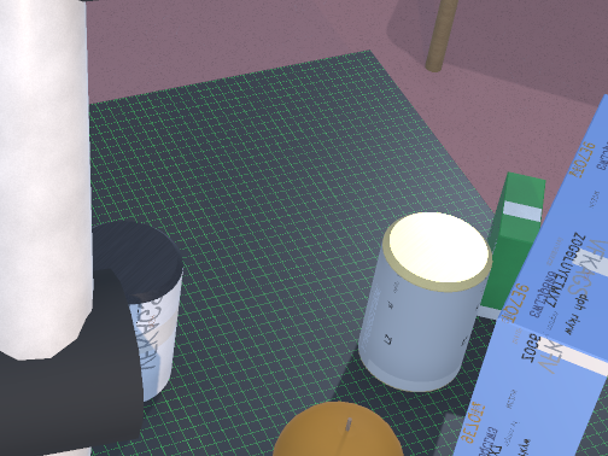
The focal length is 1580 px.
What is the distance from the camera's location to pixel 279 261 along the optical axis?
1181 millimetres

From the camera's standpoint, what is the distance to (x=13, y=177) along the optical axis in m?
0.741

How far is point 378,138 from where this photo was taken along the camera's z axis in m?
1.298

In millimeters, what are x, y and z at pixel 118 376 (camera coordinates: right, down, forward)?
(-95, 76, 808)

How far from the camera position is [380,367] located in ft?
3.595

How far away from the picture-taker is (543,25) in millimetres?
2790

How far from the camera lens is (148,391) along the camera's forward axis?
1056 mm

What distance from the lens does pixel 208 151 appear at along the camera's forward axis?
1258 mm

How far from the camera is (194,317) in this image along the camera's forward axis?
3.701ft
